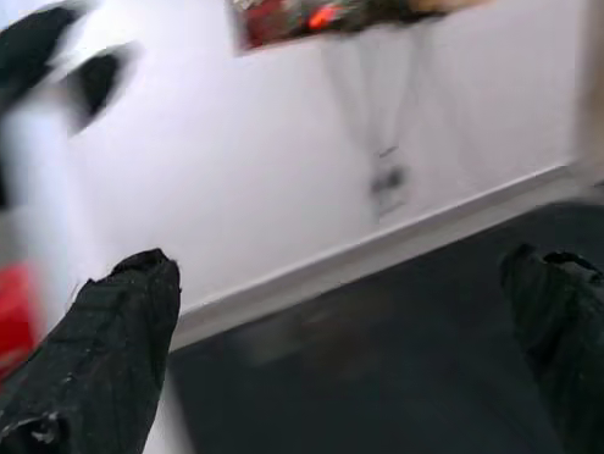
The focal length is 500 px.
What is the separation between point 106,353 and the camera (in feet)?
0.227

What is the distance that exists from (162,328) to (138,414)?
0.017 meters

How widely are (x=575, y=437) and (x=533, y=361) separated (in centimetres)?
1.5

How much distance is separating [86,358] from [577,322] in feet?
0.242

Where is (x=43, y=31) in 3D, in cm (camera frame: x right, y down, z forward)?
(-10.3, -7.8, 19.5)

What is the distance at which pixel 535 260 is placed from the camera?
0.096m

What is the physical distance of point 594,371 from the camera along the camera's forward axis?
7.3cm

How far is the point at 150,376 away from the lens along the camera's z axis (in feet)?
0.273

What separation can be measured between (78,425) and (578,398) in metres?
0.072

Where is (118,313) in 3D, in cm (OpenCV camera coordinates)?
(-2.8, 1.3, 7.6)

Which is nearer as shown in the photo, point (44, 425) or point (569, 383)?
point (44, 425)

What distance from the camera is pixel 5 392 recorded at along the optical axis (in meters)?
0.064

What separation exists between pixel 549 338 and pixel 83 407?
74 mm

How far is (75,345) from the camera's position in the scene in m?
0.069

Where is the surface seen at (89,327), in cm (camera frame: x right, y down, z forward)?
(-3.1, 1.5, 7.2)

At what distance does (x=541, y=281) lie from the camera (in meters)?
0.090

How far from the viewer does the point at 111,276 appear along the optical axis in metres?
0.090

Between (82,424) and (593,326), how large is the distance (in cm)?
7.3

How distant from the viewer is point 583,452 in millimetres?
77
